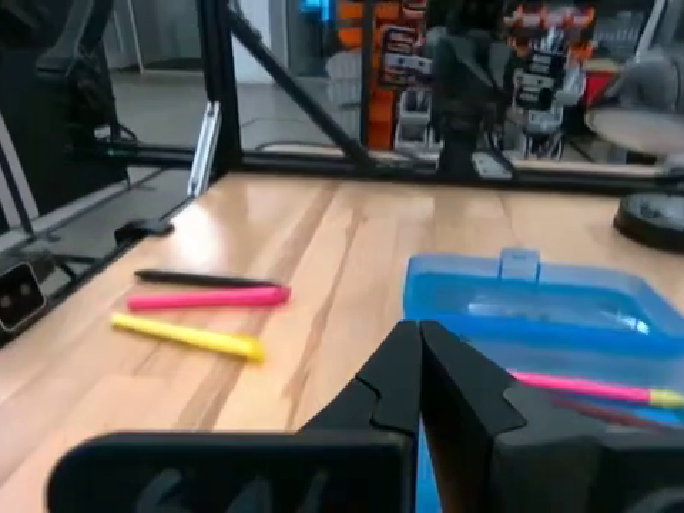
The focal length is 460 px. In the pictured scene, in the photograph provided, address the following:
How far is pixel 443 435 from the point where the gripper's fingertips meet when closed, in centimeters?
3.1

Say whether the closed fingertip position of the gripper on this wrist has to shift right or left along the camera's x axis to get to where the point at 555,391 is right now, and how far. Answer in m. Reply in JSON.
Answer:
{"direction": "right", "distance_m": 0.123}

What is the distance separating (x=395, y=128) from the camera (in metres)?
2.182

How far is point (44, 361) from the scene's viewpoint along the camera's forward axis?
0.339 meters

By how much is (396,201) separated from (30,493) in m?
0.488

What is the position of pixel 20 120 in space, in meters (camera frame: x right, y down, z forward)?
(-1.443, -0.613, 2.161)

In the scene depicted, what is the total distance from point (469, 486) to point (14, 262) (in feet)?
1.303

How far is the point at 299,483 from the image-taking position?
0.036 meters

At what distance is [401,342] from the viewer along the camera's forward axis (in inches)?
3.55

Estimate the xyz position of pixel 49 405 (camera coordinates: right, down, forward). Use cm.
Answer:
(-18.5, 9.4, 30.2)

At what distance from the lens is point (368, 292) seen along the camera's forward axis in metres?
0.419

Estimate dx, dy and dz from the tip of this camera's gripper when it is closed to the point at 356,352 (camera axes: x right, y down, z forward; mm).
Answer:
(-6, 53, 237)

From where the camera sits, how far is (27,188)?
7.365ft

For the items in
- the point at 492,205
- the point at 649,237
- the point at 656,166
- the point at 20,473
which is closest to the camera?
the point at 20,473

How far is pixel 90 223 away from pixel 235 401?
2.460m

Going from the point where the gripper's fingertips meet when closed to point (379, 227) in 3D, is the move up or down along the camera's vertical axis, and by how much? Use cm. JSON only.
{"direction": "up", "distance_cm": 5.4}

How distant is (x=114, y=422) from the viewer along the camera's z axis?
0.289 metres

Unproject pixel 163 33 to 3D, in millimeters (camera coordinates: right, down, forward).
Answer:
(-1696, -2126, 4495)

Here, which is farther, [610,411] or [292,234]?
[292,234]

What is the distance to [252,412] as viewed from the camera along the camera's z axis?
0.294 metres

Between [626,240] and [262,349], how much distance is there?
0.436 meters

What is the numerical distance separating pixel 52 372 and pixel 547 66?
50.0 centimetres

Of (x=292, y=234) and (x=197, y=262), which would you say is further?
(x=292, y=234)

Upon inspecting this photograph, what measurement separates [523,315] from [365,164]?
1.264ft

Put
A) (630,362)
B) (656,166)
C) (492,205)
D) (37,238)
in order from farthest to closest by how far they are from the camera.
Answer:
(37,238)
(656,166)
(492,205)
(630,362)

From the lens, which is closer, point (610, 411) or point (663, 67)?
point (610, 411)

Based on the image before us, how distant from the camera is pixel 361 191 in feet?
2.162
